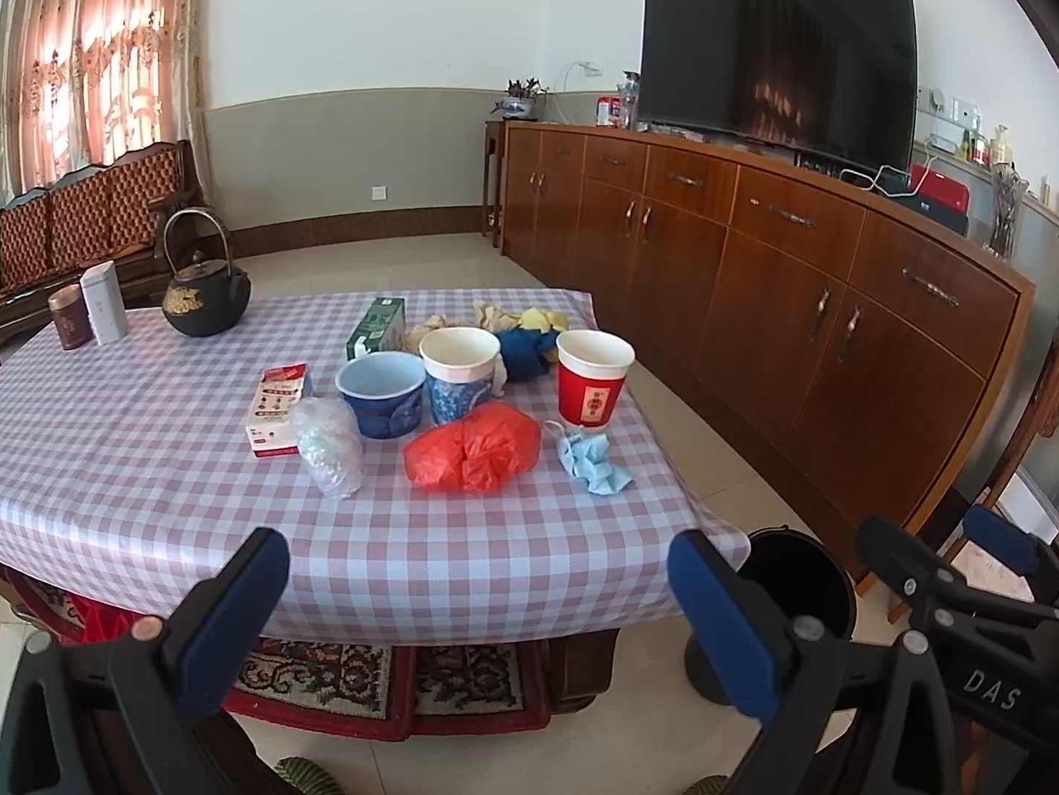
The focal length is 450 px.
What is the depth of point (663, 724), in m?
0.541
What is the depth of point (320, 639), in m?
0.344
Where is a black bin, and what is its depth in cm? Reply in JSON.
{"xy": [800, 588], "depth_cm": 56.6}
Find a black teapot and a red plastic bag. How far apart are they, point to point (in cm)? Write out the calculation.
Black teapot: at (205, 294), depth ≈ 55.1 cm
Red plastic bag: at (471, 449), depth ≈ 34.3 cm
Difference in the image plane ≈ 42.7 cm
Depth difference = 55.1 − 34.3 = 20.8 cm
Total distance = √(difference in the image plane² + depth difference²) = √(42.7² + 20.8²) = 47.5 cm
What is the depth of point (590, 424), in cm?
41.8
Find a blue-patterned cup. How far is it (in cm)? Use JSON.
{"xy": [459, 373], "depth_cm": 36.5}
